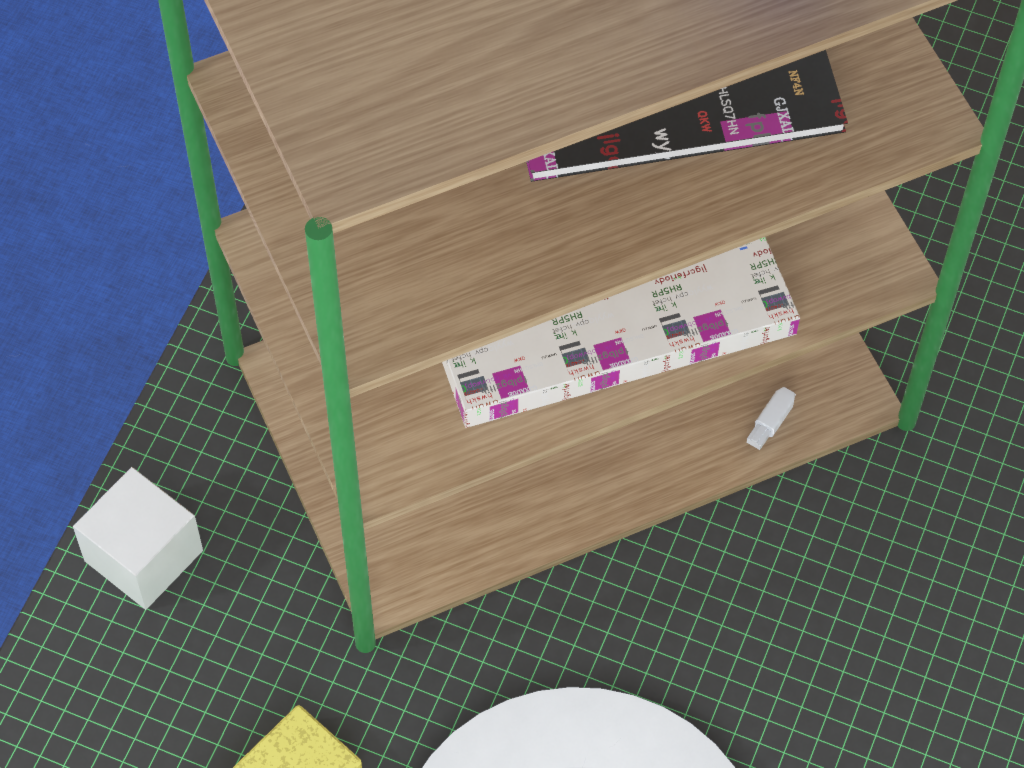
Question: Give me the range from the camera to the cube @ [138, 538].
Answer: 1.80 m

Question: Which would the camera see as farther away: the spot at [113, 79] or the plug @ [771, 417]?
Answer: the spot at [113, 79]

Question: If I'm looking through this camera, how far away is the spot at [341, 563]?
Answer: 1.85 m

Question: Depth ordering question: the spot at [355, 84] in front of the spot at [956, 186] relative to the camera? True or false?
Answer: true

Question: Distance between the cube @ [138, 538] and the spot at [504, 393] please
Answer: 0.30 m

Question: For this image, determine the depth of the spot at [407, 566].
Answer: 1.85 m

